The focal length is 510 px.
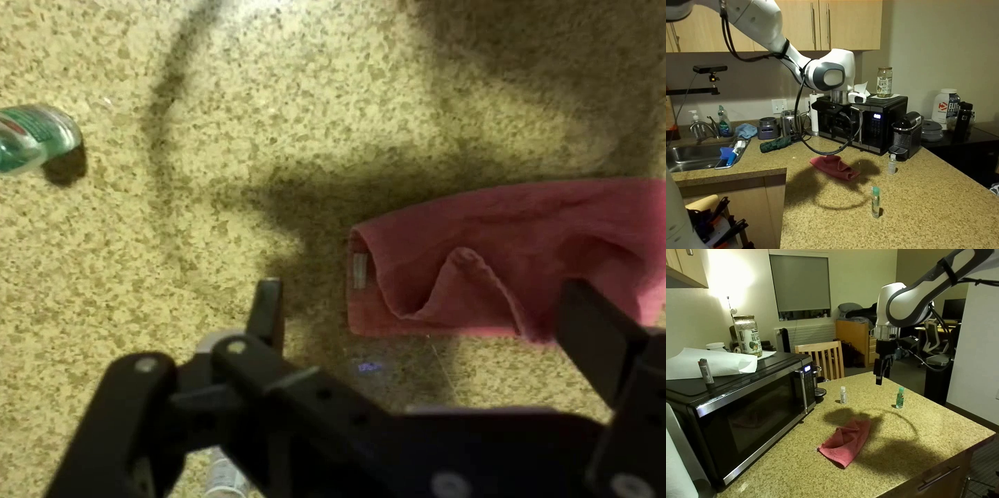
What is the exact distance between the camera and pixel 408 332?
40.4 cm

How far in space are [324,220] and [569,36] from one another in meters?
0.21

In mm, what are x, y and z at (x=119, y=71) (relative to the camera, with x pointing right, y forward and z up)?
(-139, 330, 115)

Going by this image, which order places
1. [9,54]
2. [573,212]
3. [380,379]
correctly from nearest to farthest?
[9,54], [573,212], [380,379]

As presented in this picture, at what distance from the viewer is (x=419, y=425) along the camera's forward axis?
0.08m

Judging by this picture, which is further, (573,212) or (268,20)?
(573,212)

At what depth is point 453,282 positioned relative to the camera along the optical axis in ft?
1.24

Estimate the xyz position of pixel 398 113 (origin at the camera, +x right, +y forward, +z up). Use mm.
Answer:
(45, 350, 94)

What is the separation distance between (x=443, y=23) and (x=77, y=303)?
326 millimetres

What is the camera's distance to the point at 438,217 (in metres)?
0.37

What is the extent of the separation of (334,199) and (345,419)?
0.29 meters

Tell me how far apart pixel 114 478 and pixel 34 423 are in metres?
0.41

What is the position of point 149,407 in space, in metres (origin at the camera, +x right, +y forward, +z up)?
(-0.034, 0.094, -0.030)

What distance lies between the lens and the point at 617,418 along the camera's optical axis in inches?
3.39

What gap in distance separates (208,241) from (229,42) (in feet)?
0.45

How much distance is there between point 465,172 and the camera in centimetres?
36.9

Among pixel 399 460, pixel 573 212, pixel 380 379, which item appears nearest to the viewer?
pixel 399 460

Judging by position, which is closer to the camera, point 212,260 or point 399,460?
point 399,460

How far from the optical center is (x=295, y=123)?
347 millimetres

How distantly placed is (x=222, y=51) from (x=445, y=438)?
1.013 ft

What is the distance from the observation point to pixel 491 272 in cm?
37.4

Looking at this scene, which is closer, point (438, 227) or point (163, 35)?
point (163, 35)

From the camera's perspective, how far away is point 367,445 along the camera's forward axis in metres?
0.08
